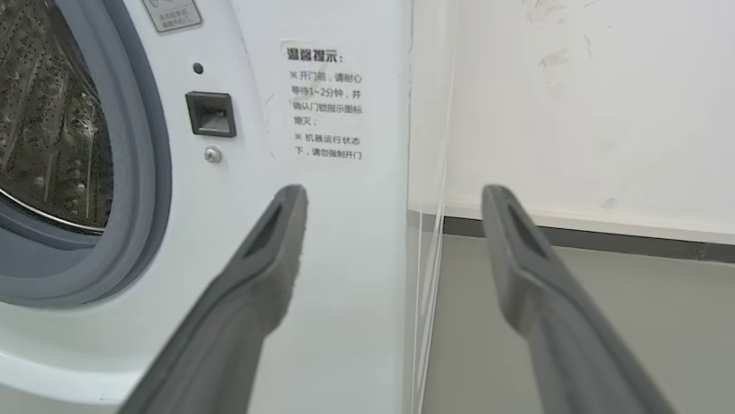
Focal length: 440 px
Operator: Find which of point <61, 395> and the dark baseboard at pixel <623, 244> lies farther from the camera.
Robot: dark baseboard at pixel <623, 244>
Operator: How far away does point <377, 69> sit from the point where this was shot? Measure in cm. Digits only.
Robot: 16.9
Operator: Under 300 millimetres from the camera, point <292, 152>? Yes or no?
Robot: yes
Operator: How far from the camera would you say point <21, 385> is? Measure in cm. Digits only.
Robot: 38.6
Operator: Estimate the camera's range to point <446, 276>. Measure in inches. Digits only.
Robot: 32.5
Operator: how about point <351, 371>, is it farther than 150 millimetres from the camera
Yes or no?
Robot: yes
